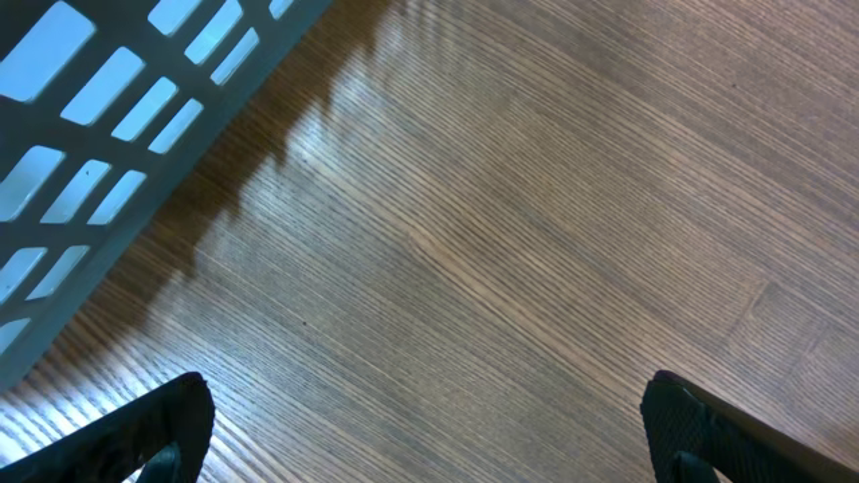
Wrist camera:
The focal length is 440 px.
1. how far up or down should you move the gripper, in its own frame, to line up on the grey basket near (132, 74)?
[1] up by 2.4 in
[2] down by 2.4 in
1
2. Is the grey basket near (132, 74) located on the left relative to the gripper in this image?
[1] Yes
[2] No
1
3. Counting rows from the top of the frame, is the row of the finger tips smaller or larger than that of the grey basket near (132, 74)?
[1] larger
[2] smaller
1
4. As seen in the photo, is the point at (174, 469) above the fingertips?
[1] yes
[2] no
2
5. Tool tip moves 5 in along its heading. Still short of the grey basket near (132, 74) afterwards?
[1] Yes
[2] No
2
